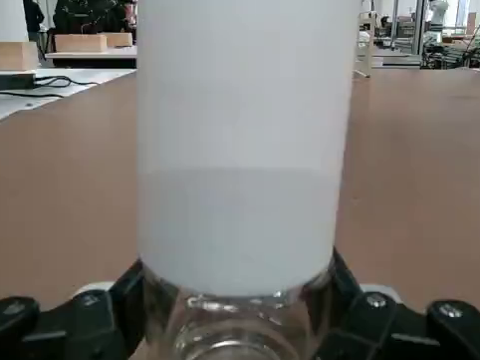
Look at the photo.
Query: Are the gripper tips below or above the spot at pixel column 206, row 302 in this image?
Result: above
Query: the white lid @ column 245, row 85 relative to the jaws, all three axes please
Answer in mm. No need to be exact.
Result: right: 5 millimeters, then up: 69 millimeters, then back: 65 millimeters
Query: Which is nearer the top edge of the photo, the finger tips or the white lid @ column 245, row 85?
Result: the white lid @ column 245, row 85
